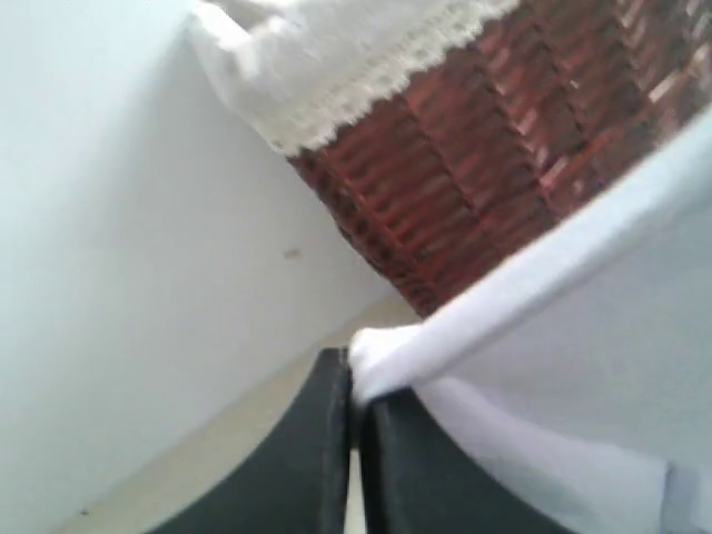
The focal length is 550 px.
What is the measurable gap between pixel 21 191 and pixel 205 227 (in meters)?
0.163

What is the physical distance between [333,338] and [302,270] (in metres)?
0.109

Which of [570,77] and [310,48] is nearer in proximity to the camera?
[310,48]

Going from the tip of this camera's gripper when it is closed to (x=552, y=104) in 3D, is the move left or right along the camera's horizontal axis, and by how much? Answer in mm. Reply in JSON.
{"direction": "right", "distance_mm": 112}

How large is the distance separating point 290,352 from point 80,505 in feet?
1.099

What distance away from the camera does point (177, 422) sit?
2.219ft

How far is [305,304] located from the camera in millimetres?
643

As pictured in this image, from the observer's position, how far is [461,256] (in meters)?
0.348

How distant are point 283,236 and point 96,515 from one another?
43.1 cm

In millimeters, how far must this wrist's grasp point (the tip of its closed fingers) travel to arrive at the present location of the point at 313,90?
163

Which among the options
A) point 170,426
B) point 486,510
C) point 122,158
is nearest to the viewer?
point 486,510

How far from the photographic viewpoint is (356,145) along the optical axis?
0.276 metres

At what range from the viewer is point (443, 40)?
10.16 inches

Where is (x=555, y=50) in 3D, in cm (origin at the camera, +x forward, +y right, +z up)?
(29.7, 10.9, 10.3)

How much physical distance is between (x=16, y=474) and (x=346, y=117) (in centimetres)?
64.7

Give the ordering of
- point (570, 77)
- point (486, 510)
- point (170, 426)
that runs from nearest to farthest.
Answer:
point (486, 510) < point (570, 77) < point (170, 426)

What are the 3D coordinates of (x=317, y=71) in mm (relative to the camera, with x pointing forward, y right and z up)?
(242, -16, 75)

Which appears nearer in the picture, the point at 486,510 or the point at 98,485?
the point at 486,510

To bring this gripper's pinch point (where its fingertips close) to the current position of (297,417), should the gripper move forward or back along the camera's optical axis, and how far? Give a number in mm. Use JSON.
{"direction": "back", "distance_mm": 33}

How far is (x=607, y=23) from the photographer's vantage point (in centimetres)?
30.4

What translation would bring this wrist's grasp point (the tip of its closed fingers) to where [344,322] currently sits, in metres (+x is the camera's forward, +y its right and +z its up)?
(0.550, -0.013, -0.066)

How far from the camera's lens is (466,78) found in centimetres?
28.0

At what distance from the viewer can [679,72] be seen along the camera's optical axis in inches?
13.35

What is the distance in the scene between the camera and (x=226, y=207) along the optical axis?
561 millimetres

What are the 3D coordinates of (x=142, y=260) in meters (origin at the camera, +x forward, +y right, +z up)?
(0.564, -0.216, -0.019)

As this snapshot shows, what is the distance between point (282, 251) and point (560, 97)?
0.360 metres

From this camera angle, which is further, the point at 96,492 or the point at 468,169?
the point at 96,492
